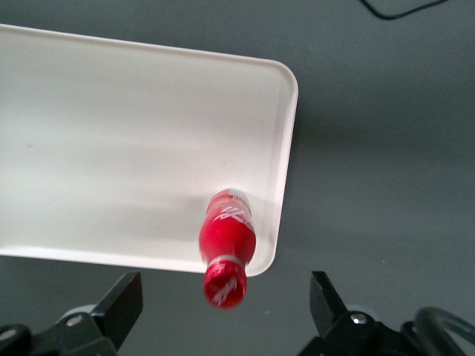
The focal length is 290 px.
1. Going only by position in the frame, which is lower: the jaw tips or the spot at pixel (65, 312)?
The spot at pixel (65, 312)
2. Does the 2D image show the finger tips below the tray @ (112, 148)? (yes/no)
Yes
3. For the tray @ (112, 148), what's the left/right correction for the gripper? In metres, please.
Left: 0.137 m
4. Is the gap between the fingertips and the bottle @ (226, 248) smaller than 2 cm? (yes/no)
No
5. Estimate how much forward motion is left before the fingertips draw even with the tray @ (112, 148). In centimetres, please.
17.8 cm
